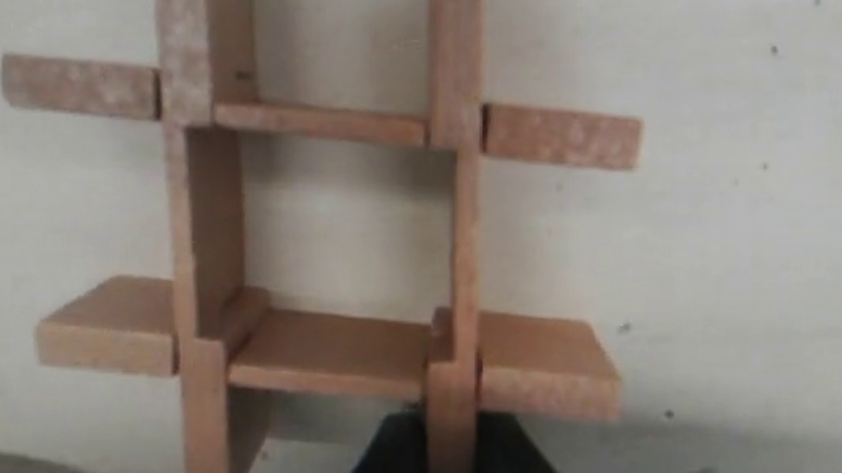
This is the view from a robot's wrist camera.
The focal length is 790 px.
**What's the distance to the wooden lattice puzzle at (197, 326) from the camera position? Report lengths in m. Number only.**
0.100

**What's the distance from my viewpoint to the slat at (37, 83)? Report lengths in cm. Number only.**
9.4

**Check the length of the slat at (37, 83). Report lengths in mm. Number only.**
18

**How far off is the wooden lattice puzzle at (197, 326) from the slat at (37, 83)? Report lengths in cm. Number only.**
3.4

